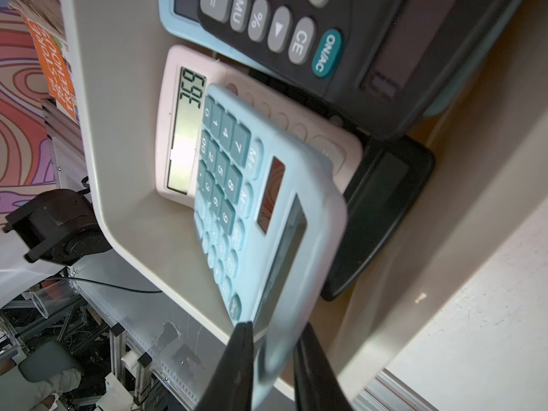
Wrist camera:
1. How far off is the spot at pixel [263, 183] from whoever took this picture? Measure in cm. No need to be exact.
11
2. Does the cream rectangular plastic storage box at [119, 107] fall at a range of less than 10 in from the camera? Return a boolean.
true
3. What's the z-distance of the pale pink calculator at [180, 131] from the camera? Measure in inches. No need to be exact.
7
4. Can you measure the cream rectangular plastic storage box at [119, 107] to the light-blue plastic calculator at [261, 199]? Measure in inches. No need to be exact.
5
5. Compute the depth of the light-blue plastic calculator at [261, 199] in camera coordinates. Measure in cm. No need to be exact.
11
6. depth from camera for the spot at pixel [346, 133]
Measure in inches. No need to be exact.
5
